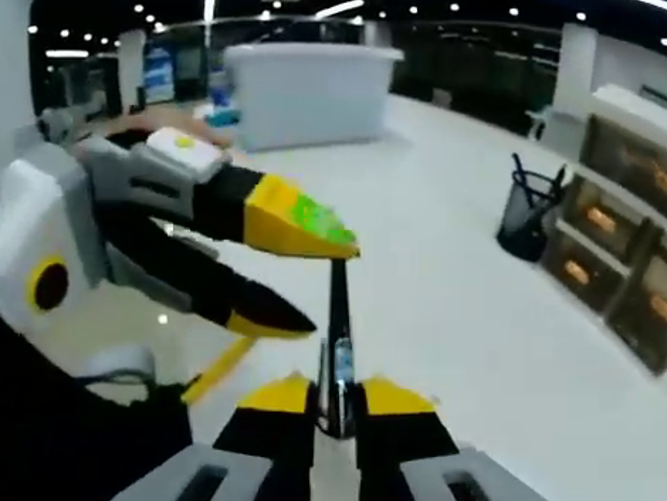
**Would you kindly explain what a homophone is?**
A homophone is a word that sounds the same as another word but has a different meaning, such as "flour" and "flower".

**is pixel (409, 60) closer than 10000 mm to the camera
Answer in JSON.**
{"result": true}

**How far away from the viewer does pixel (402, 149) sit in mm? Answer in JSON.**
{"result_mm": 690}

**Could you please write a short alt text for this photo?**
Two yellow-tipped robot grippers work above a white table with a large tub and a set of small drawers in the background.

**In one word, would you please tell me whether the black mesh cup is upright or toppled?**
Upright

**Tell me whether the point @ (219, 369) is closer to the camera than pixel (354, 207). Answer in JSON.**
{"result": true}

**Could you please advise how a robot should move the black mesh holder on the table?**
Grip it gently around its sides and keep it level so that nothing inside tips out.

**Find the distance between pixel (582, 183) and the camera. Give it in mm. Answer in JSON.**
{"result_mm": 231}

